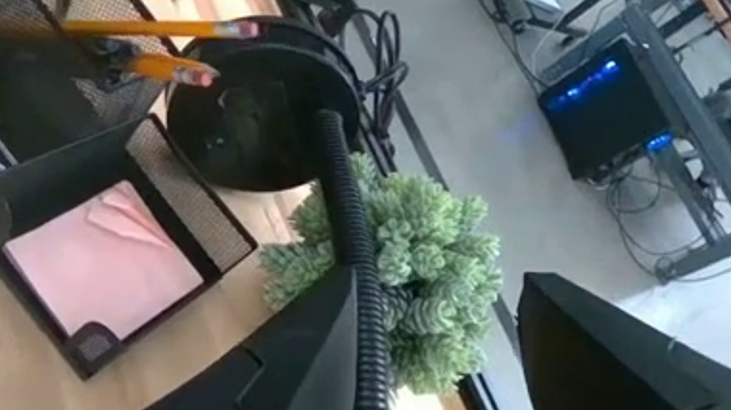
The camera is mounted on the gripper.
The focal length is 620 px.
| camera range to the green plant located at (403, 267) | 31.9cm |
| sideways alignment to the black lamp located at (273, 125) | left 8.2cm |
| forward fingertip travel left to the black lamp located at (273, 125) | 27.7cm |
